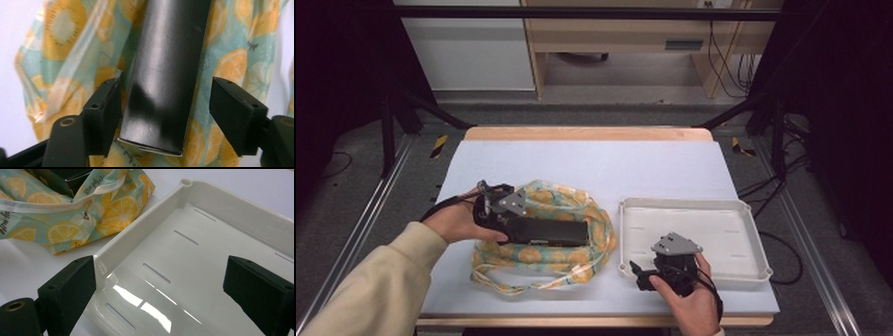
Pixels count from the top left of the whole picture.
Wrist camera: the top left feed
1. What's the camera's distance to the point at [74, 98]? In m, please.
0.102 m
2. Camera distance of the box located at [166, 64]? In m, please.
0.106 m
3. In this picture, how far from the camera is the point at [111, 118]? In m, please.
0.082 m
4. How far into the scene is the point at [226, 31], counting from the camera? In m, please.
0.135 m
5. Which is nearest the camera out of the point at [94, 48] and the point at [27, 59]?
the point at [94, 48]
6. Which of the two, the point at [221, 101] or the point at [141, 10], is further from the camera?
the point at [141, 10]
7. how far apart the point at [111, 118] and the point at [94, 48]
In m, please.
0.052 m
